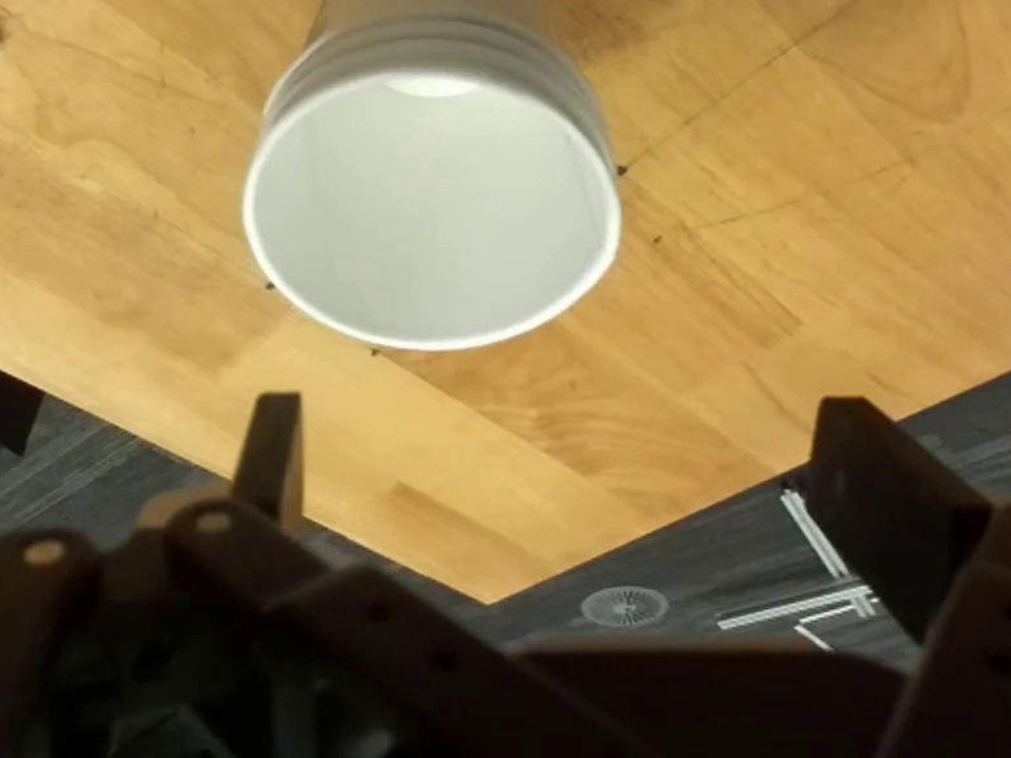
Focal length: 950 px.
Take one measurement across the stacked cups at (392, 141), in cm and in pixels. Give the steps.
Physical span ≈ 8.4 cm
Opposite edges: (242, 211), (570, 59)
Apparent span = sqrt((570 - 242)^2 + (211 - 59)^2) = 362 px
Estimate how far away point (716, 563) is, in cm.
230.0
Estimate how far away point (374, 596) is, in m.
0.094
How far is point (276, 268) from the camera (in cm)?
24.0
